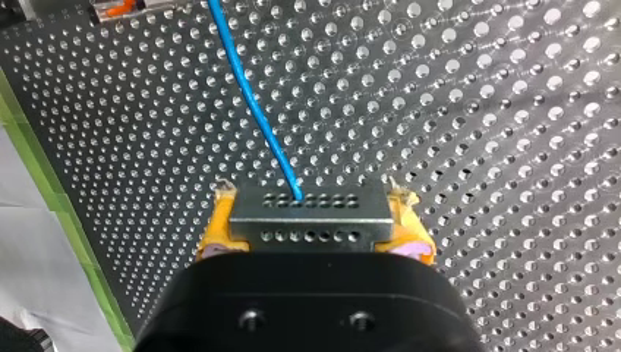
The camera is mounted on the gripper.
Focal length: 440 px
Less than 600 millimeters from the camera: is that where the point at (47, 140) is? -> yes
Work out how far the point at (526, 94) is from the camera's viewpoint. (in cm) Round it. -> 29 centimeters
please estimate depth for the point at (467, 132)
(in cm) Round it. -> 31 centimeters
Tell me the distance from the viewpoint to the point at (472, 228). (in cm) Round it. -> 35 centimeters
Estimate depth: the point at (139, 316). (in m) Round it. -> 0.61 meters
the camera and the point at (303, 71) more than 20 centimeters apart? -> yes
